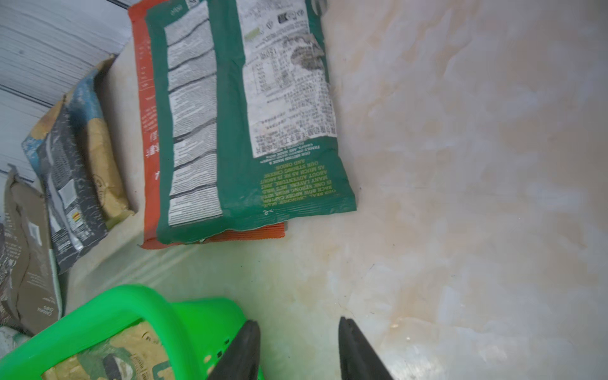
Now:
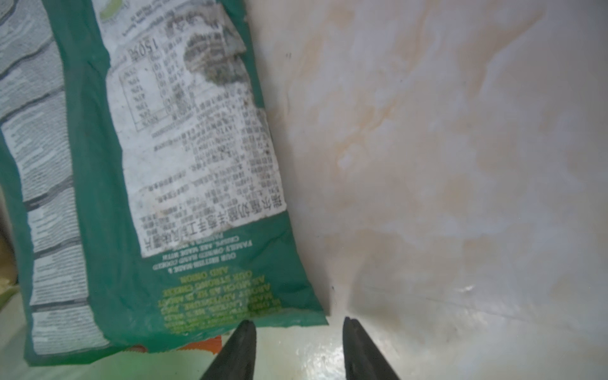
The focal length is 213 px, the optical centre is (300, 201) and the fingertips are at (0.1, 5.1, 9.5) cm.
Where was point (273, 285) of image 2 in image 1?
[328, 172]
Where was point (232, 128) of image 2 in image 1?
[313, 90]
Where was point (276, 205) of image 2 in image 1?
[333, 132]
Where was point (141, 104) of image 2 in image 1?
[262, 80]
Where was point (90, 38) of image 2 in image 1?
[236, 48]
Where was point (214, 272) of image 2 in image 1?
[296, 162]
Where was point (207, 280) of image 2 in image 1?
[292, 167]
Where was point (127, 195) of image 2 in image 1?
[248, 125]
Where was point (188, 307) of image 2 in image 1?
[278, 184]
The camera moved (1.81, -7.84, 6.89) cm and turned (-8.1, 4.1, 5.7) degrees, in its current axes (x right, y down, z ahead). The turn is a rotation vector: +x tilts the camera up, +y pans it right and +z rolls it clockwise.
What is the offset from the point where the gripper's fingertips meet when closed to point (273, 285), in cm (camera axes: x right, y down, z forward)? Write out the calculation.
Same point in image 1: (328, 172)
Lens distortion: small
Corrected for the turn = (328, 172) rotated by (8.1, -4.1, -5.7) degrees = (309, 139)
Disparity in y = 139 − 285 = -146 px
Pixels from centre = 139 − 201 = -62 px
Depth = (focal length × move down − pixels from centre × move ahead) / disparity = (213 × (-7.84) − (-62) × 6.89) / (-146) = (-1669.92 − (-427.18)) / (-146) = -1242.74 / (-146) = 8.5 cm
Right of the camera ≈ -1.1 cm
Down from the camera ≈ 3.1 cm
From the fingertips = (right, down, depth) − fingertips = (-1.1, 3.1, 8.5) − (0.1, 5.1, 9.5) = (-1.2, -2.0, -1.0) cm
Would closing now pinch that exact spot? no
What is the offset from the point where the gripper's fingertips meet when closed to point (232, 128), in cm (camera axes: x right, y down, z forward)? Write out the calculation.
Same point in image 1: (313, 90)
Lens distortion: small, but non-square pixels can throw off triangulation
Depth ≈ 9.1 cm
Right of the camera ≈ -2.9 cm
Down from the camera ≈ -2.9 cm
From the fingertips = (right, down, depth) − fingertips = (-2.9, -2.9, 9.1) − (0.1, 5.1, 9.5) = (-3.0, -8.0, -0.4) cm
Would closing now pinch that exact spot? no
